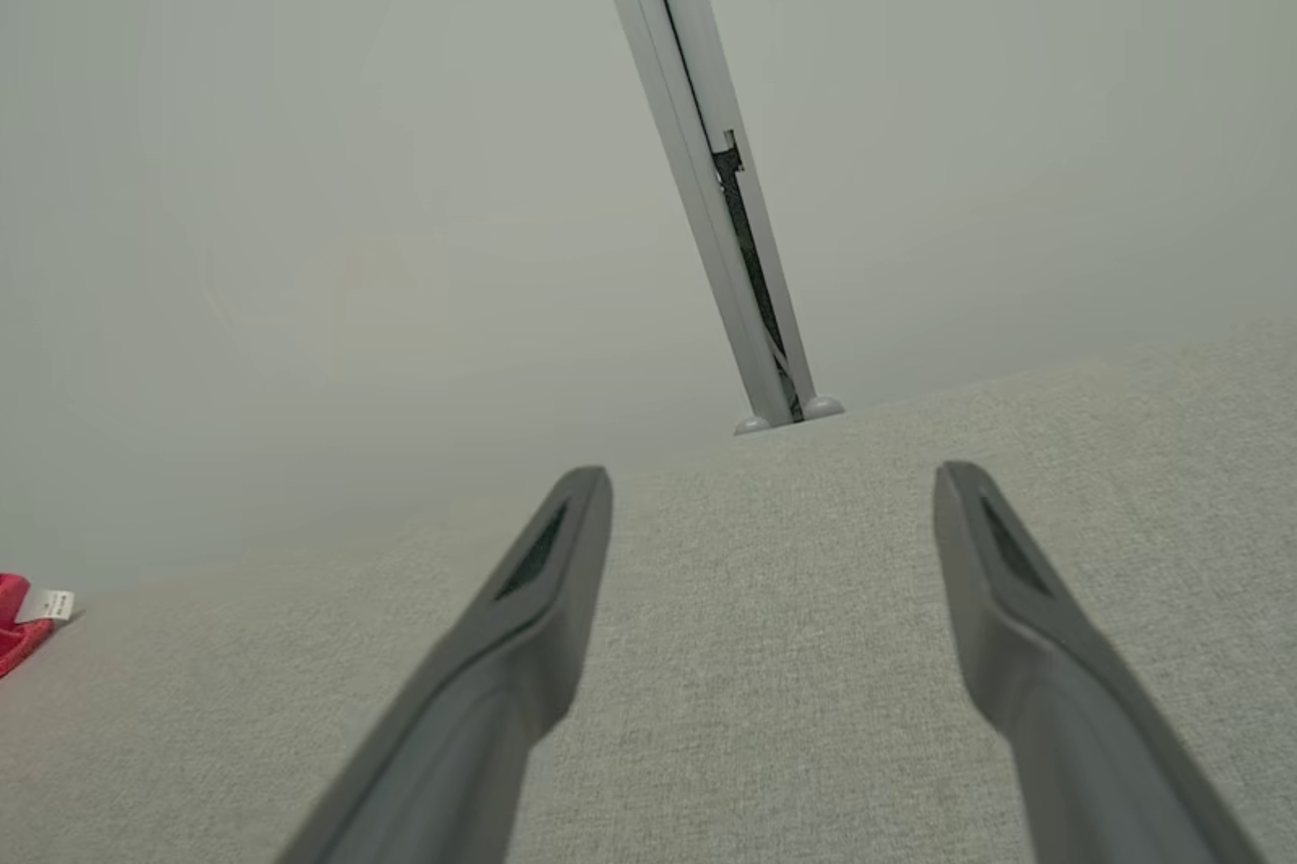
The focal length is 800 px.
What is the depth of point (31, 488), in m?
0.853
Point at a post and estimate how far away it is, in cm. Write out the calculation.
Position in the image: (679, 96)
Opposite edges: (650, 104), (731, 79)
Size in the image = sqrt((731 - 650)**2 + (104 - 79)**2) = 85 px
True size ~ 7.0 cm
Depth = focal length * true size / size in the image = 800 * 7.0 / 85 = 65.9 cm
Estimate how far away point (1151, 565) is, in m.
0.292
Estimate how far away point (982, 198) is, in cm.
69.2
